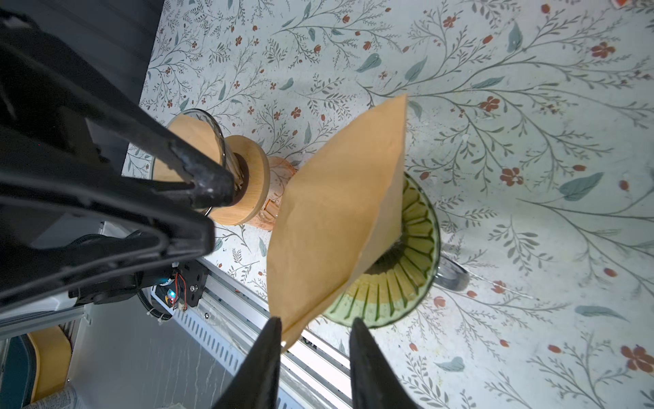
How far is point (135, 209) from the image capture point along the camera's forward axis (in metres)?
0.065

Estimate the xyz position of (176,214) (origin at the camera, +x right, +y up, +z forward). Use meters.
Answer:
(-0.042, -0.004, 0.069)

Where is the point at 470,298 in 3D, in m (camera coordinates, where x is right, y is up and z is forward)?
(0.162, -0.097, 0.239)

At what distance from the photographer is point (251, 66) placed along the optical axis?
1.323ft

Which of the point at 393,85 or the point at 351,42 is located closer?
the point at 393,85

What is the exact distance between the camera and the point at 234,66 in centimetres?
42.3

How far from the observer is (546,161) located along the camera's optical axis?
22.1 cm

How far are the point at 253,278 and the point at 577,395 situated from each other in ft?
1.206

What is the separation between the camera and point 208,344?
39.2 cm

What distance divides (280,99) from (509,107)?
0.297 m

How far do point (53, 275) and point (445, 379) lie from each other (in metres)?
0.320

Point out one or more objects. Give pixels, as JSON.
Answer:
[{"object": "dripper", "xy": [406, 279]}, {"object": "coffee filter", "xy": [339, 216]}]

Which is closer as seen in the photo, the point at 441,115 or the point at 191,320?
the point at 441,115

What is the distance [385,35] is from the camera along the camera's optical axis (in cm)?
30.1

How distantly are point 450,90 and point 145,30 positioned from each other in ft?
2.252

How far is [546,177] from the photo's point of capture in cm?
22.0

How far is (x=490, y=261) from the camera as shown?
23.4 centimetres

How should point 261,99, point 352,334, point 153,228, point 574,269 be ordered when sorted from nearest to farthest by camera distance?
point 153,228, point 352,334, point 574,269, point 261,99
